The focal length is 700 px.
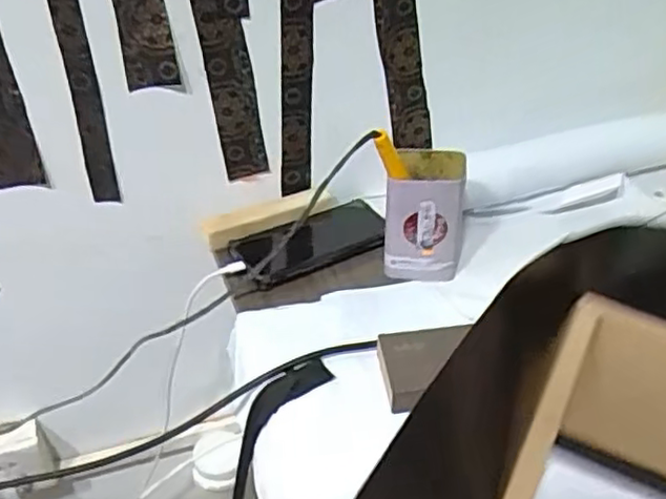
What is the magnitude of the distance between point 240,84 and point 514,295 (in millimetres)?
444

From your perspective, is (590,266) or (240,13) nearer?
(590,266)

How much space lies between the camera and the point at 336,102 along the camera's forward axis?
2.418 ft

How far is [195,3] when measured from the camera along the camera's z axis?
659mm

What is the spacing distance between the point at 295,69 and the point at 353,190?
0.523 ft

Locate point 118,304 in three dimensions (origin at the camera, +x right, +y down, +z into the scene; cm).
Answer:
(-23.8, 6.1, 77.6)

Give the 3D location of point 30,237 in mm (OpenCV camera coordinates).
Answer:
(-310, -12, 722)

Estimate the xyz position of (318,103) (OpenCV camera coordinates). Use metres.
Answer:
(-0.015, -0.152, 0.740)

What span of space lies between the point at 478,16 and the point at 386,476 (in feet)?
2.099

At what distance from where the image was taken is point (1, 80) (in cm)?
63.9

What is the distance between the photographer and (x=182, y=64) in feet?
2.212

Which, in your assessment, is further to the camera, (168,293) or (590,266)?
(168,293)

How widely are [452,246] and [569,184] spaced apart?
220mm

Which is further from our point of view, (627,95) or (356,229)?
(627,95)

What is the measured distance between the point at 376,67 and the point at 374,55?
1.5cm

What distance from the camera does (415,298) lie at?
694 millimetres

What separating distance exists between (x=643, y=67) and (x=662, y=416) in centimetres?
60.4

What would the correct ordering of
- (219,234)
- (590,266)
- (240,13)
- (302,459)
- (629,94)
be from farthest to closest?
(629,94) > (219,234) > (240,13) > (302,459) > (590,266)

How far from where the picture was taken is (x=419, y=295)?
69.3 centimetres

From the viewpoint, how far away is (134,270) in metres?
0.763

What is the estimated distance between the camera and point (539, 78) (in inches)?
35.65

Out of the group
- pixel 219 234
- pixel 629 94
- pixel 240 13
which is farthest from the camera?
pixel 629 94

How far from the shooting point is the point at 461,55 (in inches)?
33.51
